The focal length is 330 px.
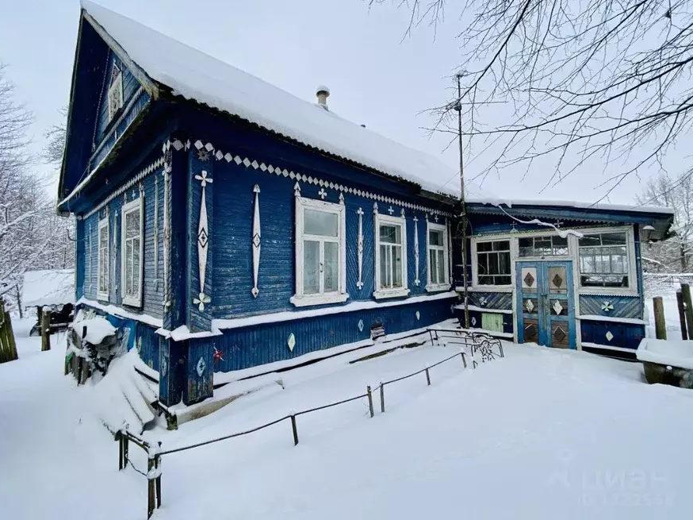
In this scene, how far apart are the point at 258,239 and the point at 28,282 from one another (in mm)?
20705

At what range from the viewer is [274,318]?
19.1 ft

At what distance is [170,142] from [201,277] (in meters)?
2.07

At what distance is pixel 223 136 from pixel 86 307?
818 cm

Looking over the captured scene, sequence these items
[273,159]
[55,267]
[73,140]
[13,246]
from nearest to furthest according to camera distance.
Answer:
[273,159], [73,140], [13,246], [55,267]

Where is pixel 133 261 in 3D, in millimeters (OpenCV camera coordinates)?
(-4361, 27, 6898)

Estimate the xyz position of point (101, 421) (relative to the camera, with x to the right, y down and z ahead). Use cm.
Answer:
(-378, 248, 524)

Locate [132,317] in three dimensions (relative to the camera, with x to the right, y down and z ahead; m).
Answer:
(-4.03, 1.07, 6.35)

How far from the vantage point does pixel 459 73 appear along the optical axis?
272 centimetres

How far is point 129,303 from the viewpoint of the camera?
259 inches

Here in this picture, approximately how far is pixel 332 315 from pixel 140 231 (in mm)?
3983

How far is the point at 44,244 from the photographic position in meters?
18.1

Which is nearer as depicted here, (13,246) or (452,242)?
(452,242)

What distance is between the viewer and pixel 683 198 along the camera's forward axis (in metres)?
3.59

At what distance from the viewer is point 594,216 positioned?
8.16 m

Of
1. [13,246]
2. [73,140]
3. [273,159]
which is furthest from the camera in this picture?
[13,246]

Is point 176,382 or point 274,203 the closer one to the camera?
point 176,382

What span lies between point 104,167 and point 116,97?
80.6 inches

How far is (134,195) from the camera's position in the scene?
267 inches

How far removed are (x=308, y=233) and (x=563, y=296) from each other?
7016 mm

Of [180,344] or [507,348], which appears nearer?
[180,344]

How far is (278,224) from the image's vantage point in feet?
20.2

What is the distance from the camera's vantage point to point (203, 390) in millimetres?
4943
